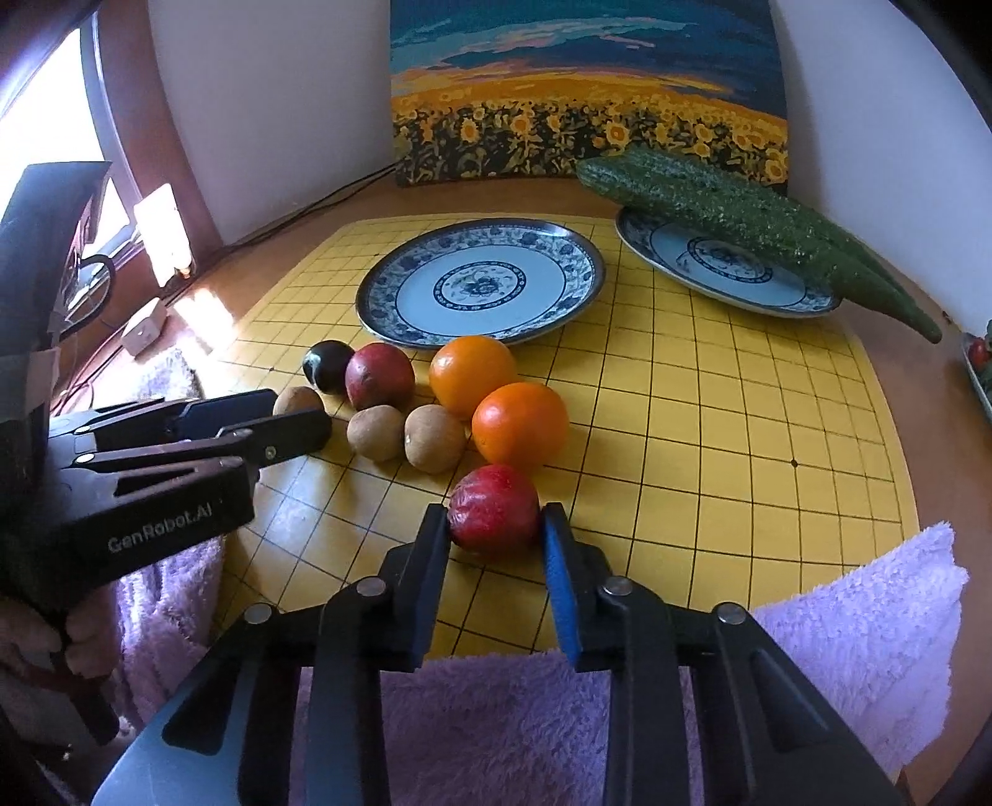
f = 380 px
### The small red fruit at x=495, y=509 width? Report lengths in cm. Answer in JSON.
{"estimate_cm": 2.6}

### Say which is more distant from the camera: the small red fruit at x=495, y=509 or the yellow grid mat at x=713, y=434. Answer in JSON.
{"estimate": "yellow grid mat"}

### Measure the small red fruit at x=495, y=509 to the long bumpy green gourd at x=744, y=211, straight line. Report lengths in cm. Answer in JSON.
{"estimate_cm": 23.6}

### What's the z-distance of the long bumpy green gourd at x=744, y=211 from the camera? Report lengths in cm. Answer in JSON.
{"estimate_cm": 18.0}

